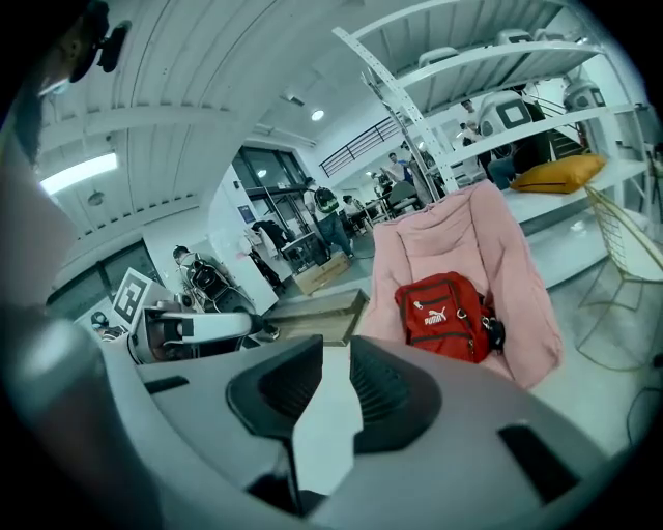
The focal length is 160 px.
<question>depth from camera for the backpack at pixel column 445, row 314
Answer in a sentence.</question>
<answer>The backpack at pixel column 445, row 314 lies at roughly 440 millimetres from the camera.</answer>
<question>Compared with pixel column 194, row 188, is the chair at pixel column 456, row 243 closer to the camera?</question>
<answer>yes</answer>
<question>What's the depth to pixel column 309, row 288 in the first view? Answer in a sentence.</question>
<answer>The distance between the lens and pixel column 309, row 288 in the first view is 2132 millimetres.</answer>
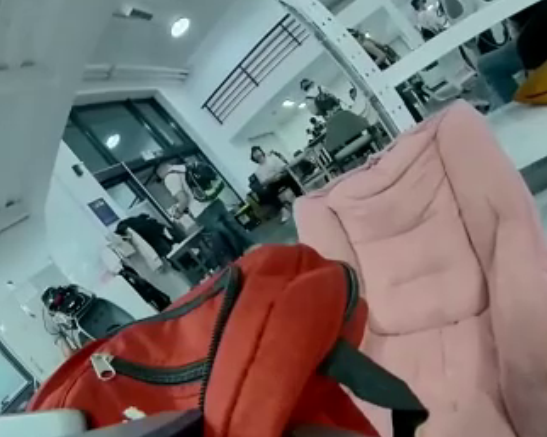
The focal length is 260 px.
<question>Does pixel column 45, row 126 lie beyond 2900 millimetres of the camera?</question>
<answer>no</answer>
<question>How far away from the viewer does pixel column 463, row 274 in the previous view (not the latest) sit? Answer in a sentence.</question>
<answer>Measured from the camera, pixel column 463, row 274 in the previous view (not the latest) is 530 millimetres away.</answer>
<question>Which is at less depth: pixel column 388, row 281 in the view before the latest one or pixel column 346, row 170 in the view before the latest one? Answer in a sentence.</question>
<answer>Looking at pixel column 388, row 281 in the view before the latest one and pixel column 346, row 170 in the view before the latest one, the camera sits closer to pixel column 388, row 281 in the view before the latest one.</answer>
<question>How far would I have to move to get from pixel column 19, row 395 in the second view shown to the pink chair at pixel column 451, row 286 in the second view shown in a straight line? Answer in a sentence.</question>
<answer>The vector from pixel column 19, row 395 in the second view shown to the pink chair at pixel column 451, row 286 in the second view shown has a length of 3200 millimetres.</answer>
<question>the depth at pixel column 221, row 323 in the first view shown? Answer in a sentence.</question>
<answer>The range from the camera to pixel column 221, row 323 in the first view shown is 133 millimetres.</answer>
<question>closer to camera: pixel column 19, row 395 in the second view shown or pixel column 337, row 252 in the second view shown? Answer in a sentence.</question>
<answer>Looking at pixel column 19, row 395 in the second view shown and pixel column 337, row 252 in the second view shown, what sits nearer the lens is pixel column 337, row 252 in the second view shown.</answer>
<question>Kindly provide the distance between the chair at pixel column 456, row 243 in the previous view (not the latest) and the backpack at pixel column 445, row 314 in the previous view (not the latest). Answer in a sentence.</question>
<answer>The chair at pixel column 456, row 243 in the previous view (not the latest) and the backpack at pixel column 445, row 314 in the previous view (not the latest) are 314 millimetres apart.</answer>
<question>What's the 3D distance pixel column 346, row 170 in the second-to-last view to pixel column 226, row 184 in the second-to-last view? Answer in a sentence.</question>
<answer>Between pixel column 346, row 170 in the second-to-last view and pixel column 226, row 184 in the second-to-last view, the distance is 3781 millimetres.</answer>
